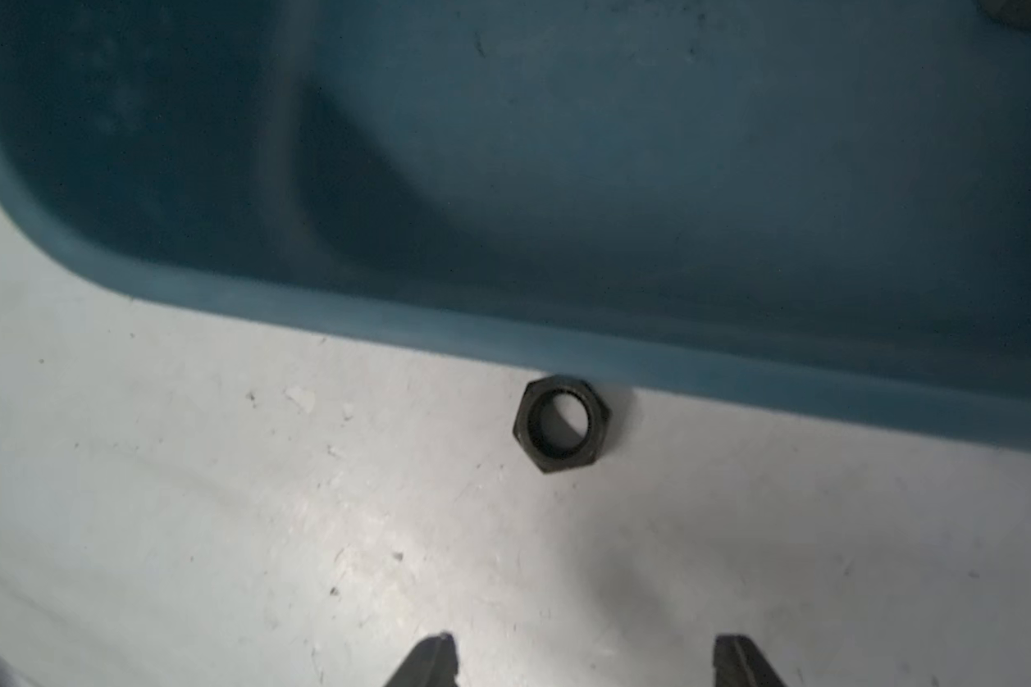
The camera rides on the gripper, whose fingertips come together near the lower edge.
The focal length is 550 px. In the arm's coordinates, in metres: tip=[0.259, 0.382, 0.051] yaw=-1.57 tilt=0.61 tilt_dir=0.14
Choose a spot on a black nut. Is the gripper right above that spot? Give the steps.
Black nut: pixel (561, 422)
Where the gripper would land: (603, 605)
Error right in the picture ≈ -0.010 m
Error up in the picture ≈ 0.040 m
Picture right, in the arm's axes = (cos(yaw), sin(yaw)) = (cos(-1.57), sin(-1.57)) = (0.001, -1.000)
Picture up, in the arm's axes = (-sin(yaw), cos(yaw)) = (1.000, 0.001)
Move = error right × picture right + error up × picture up = -0.010 × (0.001, -1.000) + 0.040 × (1.000, 0.001) = (0.040, 0.010) m
New position = tip + move = (0.259, 0.382) + (0.040, 0.010) = (0.299, 0.392) m
Length of the move = √(0.040² + 0.010²) = 0.041 m
Lined up (within 0.02 m)? 0.041 ≥ 0.02, so no
